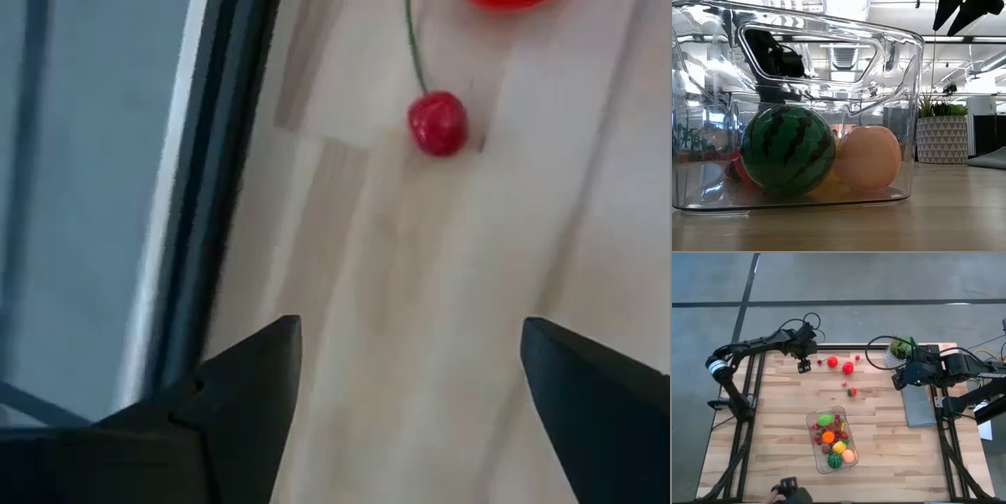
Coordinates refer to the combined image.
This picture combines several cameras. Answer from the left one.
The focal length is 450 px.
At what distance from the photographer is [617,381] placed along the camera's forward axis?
0.223ft

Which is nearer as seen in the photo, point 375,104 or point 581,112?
point 581,112

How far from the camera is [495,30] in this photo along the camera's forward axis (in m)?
0.166

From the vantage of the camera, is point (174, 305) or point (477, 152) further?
point (174, 305)

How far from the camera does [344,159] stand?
0.620ft

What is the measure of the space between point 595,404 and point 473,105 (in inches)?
5.04

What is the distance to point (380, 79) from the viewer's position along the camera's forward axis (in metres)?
0.181

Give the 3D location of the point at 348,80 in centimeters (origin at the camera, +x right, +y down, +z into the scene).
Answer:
(0.6, -7.0, 18.5)

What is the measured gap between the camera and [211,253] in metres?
0.207

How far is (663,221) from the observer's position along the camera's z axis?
15.5 centimetres

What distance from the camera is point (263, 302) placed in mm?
208

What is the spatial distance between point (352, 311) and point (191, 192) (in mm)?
86

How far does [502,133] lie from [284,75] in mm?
92

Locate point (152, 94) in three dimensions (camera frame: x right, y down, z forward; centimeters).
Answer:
(-9.7, -8.4, 25.1)

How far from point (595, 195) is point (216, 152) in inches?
5.98

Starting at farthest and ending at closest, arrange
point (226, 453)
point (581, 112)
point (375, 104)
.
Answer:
point (375, 104)
point (581, 112)
point (226, 453)

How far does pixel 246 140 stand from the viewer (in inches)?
7.91

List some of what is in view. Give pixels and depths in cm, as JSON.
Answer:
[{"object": "cherry", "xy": [437, 124], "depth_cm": 15.8}]
